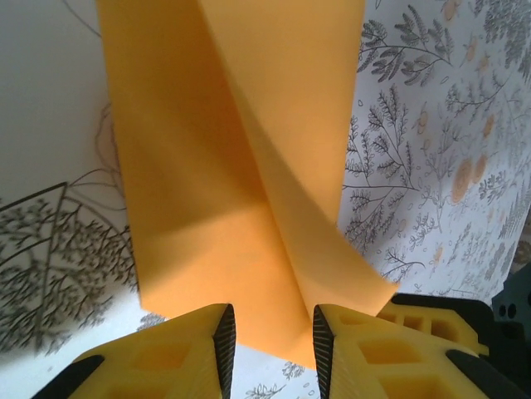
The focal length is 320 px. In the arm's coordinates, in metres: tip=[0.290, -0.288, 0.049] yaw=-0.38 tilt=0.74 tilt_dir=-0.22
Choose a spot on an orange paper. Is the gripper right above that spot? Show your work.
Orange paper: pixel (231, 91)
Where the gripper would land: (211, 272)
Offset right in the image: about 0.012 m
Offset up in the image: about 0.062 m
Image right, in the arm's axes = (cos(yaw), sin(yaw)) = (cos(-0.38), sin(-0.38)) = (0.929, -0.371)
Image up, in the arm's axes = (-sin(yaw), cos(yaw)) = (0.371, 0.929)
Move = offset right * image right + offset up * image up = 0.012 * (0.929, -0.371) + 0.062 * (0.371, 0.929) = (0.034, 0.053) m
Goal = tip + move = (0.290, -0.288) + (0.034, 0.053) = (0.324, -0.235) m
Length of the move = sqrt(0.034^2 + 0.053^2) = 0.063 m
Lined up (within 0.02 m)? 0.063 >= 0.02, so no
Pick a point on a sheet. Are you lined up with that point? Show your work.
Sheet: pixel (56, 112)
Where the gripper would land: (211, 272)
Offset right in the image: about -0.038 m
Offset up in the image: about 0.059 m
Image right, in the arm's axes = (cos(yaw), sin(yaw)) = (cos(-0.38), sin(-0.38)) = (0.929, -0.371)
Image up, in the arm's axes = (-sin(yaw), cos(yaw)) = (0.371, 0.929)
Move = offset right * image right + offset up * image up = -0.038 * (0.929, -0.371) + 0.059 * (0.371, 0.929) = (-0.013, 0.069) m
Goal = tip + move = (0.290, -0.288) + (-0.013, 0.069) = (0.277, -0.219) m
Length of the move = sqrt((-0.013)^2 + 0.069^2) = 0.070 m
Lined up (within 0.02 m)? 0.070 >= 0.02, so no
